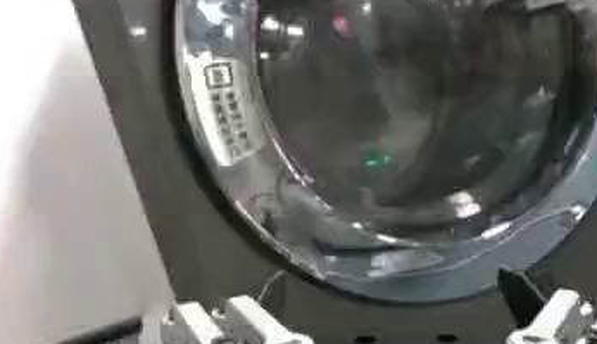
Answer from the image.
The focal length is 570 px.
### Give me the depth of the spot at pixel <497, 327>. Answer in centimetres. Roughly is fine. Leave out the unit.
66

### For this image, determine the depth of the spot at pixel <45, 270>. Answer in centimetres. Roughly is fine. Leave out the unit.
129

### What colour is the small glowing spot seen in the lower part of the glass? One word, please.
Green

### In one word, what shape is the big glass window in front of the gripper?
Round

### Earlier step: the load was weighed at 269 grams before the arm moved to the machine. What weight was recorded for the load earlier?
269 grams

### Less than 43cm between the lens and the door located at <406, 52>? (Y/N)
N

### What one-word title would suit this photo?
Laundry

